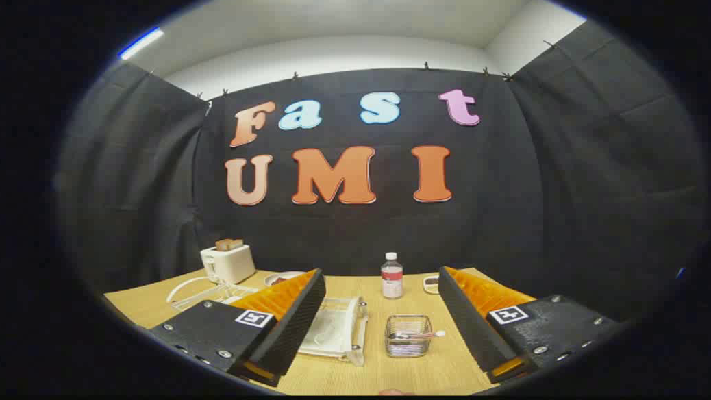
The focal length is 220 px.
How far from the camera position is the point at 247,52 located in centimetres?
124.4

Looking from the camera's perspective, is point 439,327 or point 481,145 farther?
point 481,145

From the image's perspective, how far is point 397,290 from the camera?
566 millimetres

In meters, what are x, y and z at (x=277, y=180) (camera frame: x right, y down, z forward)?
(-0.343, -0.096, 0.943)

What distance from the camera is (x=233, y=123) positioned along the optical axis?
1.02 metres

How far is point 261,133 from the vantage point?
985 mm

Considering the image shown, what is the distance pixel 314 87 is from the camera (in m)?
0.97

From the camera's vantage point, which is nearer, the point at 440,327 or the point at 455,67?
the point at 440,327

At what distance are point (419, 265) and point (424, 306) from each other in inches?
11.96

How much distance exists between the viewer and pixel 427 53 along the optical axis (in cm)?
110.6

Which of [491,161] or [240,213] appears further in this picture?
[240,213]

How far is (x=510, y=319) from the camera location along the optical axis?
0.199 ft

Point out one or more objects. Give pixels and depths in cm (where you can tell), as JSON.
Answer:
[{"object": "wire basket", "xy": [408, 335]}, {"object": "bottle", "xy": [393, 275], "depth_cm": 56.4}, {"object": "toaster", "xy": [228, 261], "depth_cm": 63.3}, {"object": "dish rack", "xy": [338, 329], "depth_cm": 41.8}, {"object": "wooden table", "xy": [409, 375]}]

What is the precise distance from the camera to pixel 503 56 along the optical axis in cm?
96.3

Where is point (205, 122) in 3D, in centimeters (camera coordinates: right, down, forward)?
(-89.8, -51.3, 103.4)

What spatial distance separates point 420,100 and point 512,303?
1015 millimetres

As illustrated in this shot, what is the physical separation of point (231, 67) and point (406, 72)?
1334 mm

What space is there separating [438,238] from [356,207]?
35.1cm
